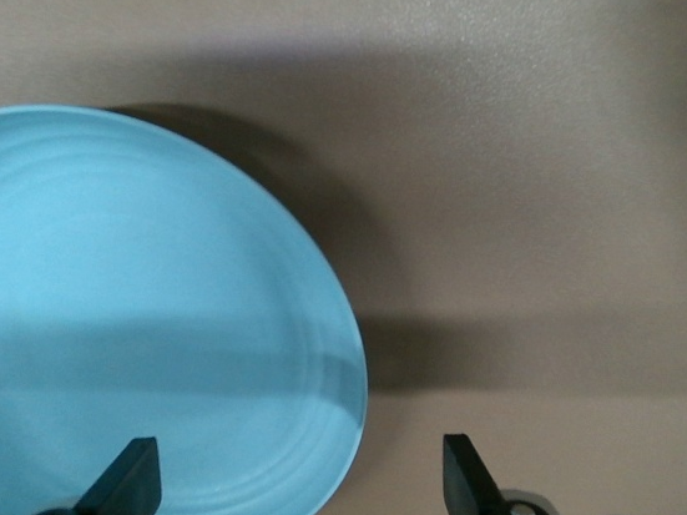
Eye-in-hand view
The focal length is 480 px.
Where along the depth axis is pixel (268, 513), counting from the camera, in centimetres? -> about 20.9 cm
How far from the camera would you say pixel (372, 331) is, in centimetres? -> about 19.5 cm
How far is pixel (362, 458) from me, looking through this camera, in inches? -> about 8.5 in
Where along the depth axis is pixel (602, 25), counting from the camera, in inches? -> about 6.0 in
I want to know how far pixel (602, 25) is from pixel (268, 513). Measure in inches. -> about 8.8 in
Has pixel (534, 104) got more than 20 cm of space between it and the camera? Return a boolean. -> false
